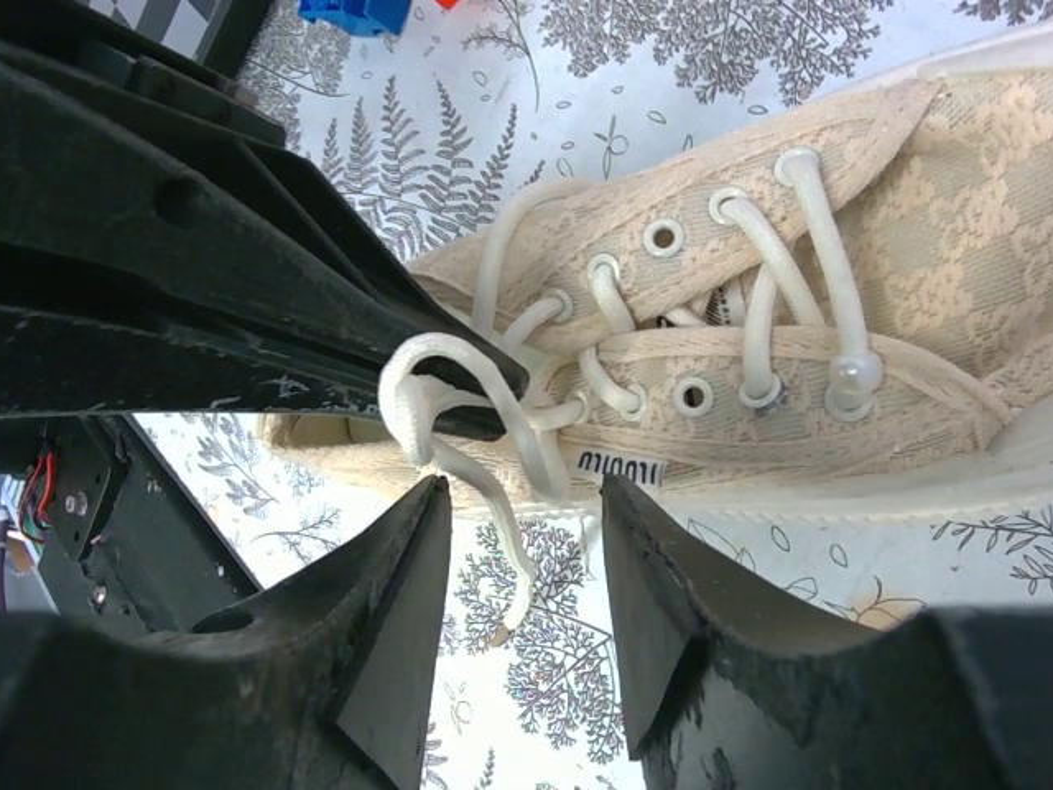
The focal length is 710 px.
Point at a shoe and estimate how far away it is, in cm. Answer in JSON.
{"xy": [960, 316], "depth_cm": 14.7}
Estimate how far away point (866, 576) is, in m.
0.18
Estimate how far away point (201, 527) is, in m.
0.36
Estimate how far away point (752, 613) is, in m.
0.08
